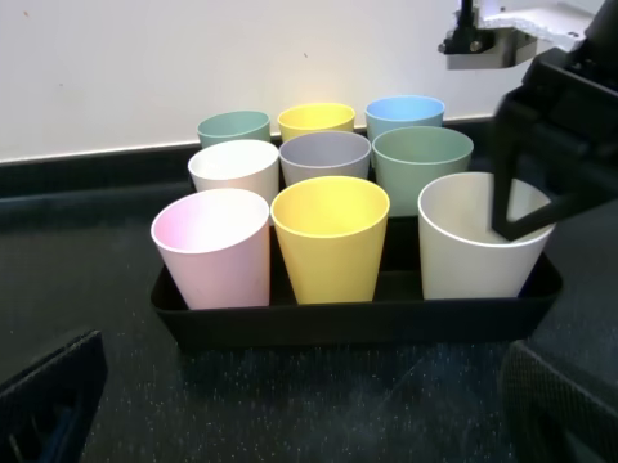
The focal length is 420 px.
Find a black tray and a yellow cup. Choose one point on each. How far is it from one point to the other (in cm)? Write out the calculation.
Black tray: pixel (399, 319), depth ≈ 26.6 cm
Yellow cup: pixel (328, 211), depth ≈ 30.2 cm
Offset in the image plane ≈ 8.2 cm
Depth offset = 30.2 - 26.6 = 3.6 cm
Total distance = √(offset in the image plane² + depth offset²) = √(8.2² + 3.6²) = 9.0 cm
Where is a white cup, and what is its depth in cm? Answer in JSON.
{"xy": [477, 265], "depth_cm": 23.9}
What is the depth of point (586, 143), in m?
0.181
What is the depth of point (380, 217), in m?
0.250
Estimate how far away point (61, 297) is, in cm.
36.1
